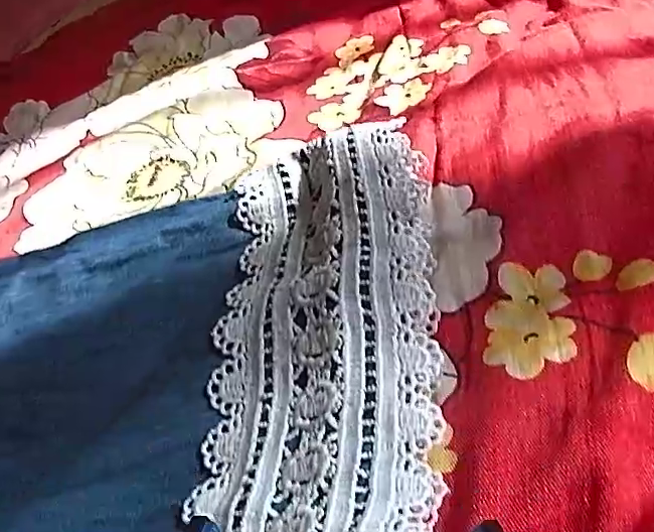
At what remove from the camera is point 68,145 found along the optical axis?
15.05 inches

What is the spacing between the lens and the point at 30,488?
0.190 m

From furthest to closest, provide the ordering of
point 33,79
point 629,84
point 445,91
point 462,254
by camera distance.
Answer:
point 33,79
point 445,91
point 629,84
point 462,254

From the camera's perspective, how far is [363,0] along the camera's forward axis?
1.385 feet

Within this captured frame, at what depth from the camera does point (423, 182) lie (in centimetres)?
22.9

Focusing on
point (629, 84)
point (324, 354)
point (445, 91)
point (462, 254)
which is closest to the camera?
point (324, 354)

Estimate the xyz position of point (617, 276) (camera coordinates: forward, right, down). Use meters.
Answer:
(0.179, 0.090, 0.001)

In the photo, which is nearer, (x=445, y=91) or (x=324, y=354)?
(x=324, y=354)

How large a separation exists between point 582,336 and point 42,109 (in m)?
0.448

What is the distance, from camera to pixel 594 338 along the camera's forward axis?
0.532 feet

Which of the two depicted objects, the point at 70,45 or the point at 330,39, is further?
the point at 70,45

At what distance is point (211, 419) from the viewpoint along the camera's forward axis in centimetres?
18.0

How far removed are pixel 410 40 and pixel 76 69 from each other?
0.290 metres

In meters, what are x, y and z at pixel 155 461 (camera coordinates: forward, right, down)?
(0.180, -0.054, 0.059)

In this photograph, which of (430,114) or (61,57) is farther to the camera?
(61,57)

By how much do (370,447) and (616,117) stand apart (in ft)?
0.561

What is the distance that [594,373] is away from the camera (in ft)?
0.497

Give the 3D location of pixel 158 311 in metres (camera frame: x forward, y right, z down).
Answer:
(0.217, -0.061, 0.015)

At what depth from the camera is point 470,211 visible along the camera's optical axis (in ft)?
0.698

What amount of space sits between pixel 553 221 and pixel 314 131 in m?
0.144

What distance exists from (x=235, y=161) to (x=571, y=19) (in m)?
0.194

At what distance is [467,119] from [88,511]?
0.679ft

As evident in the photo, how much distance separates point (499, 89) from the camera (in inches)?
10.23
